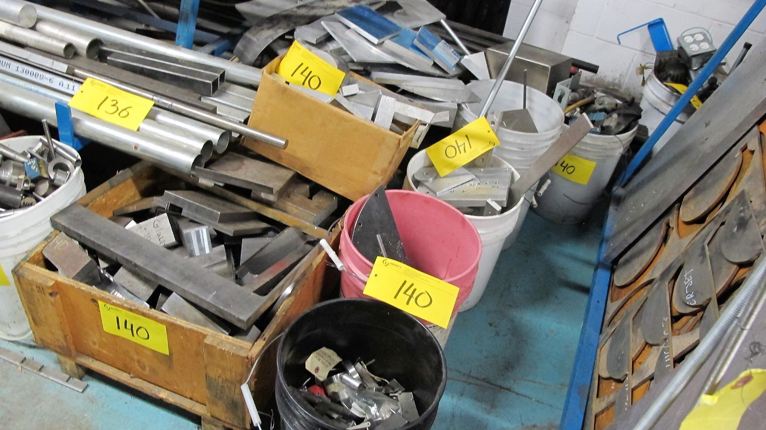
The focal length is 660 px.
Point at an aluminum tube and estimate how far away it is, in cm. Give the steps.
Location: (189, 110)
Edge pixels: (74, 70), (286, 145)
Span in pixels = √((286 - 74)² + (145 - 70)²) = 225 px
Actual span ≈ 54.3 cm
Depth = focal length · actual span / span in pixels = 660 · 54.3 / 225 = 159.3 cm
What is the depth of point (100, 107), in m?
1.56
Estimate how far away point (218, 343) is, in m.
1.28
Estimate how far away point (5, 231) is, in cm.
137.1
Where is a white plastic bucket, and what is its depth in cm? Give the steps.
Location: (484, 227)
Edge pixels: (424, 151), (488, 281)
Span in pixels = √((488 - 424)² + (281 - 151)²) = 145 px
Actual span ≈ 37.1 cm
Depth = focal length · actual span / span in pixels = 660 · 37.1 / 145 = 168.9 cm
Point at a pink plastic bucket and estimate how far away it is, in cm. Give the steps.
Location: (420, 240)
Edge pixels: (340, 238), (481, 246)
Span in pixels = √((481 - 340)² + (246 - 238)²) = 141 px
Actual span ≈ 33.8 cm
Depth = focal length · actual span / span in pixels = 660 · 33.8 / 141 = 158.2 cm
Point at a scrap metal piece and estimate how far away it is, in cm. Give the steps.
Location: (161, 266)
Edge pixels: (57, 213), (259, 315)
Span in pixels = √((259 - 57)² + (315 - 213)²) = 226 px
Actual span ≈ 47.5 cm
Depth = focal length · actual span / span in pixels = 660 · 47.5 / 226 = 138.7 cm
